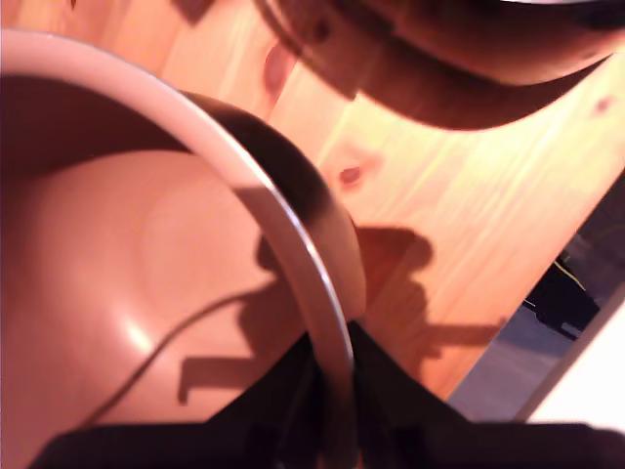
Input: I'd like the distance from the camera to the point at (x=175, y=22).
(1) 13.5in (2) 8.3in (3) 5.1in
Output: 1
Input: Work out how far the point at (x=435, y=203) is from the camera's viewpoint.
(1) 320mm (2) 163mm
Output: 1
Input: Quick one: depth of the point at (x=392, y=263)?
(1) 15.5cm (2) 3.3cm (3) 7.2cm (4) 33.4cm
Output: 4
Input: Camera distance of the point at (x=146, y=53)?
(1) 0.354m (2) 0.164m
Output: 1
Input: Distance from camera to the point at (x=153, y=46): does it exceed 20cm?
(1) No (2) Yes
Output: 2
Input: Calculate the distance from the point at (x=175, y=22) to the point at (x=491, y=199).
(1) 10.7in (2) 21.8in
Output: 1
